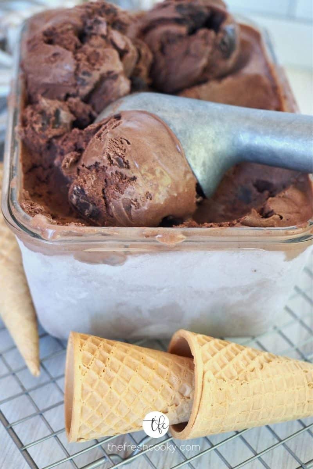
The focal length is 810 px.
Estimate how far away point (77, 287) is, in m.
0.385
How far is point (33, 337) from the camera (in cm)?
41.4
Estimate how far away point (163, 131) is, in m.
0.394
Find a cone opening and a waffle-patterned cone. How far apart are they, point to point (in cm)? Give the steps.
Cone opening: pixel (69, 385), depth ≈ 38.6 cm
Waffle-patterned cone: pixel (121, 386), depth ≈ 36.0 cm
Difference across the image ≈ 2.7 cm
Depth difference = 38.6 - 36.0 = 2.6 cm
Straight-line distance = sqrt(difference across the image^2 + depth difference^2) = sqrt(2.7^2 + 2.6^2) = 3.7 cm
